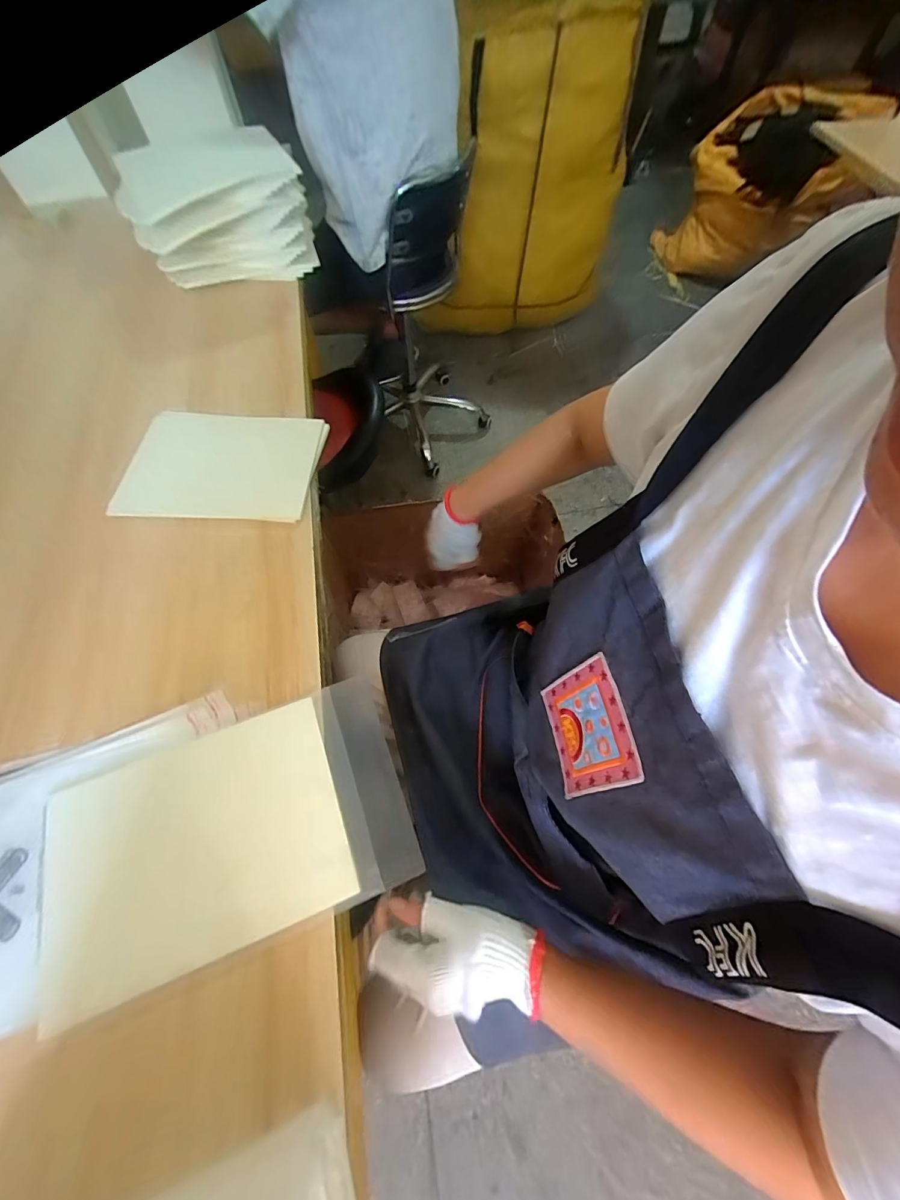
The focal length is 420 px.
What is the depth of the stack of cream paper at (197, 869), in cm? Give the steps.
Endpoints: (311, 699), (40, 1038)
Physical size: about 40.4 cm
Size in pixels = sqrt((311 - 40)^2 + (1038 - 699)^2) = 434 px
Depth = focal length * physical size / size in pixels = 420 * 40.4 / 434 = 39.1 cm
